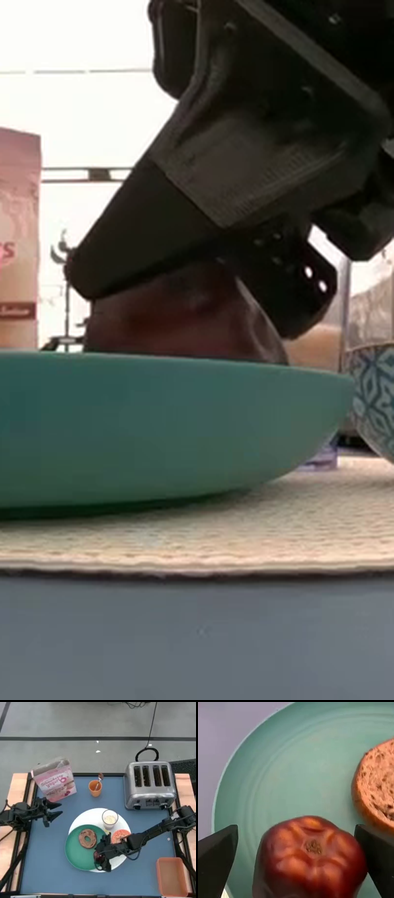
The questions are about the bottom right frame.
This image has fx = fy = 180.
Distance of the dark red fruit at 308,857 from the gripper fingertips?
approximately 0.039 metres
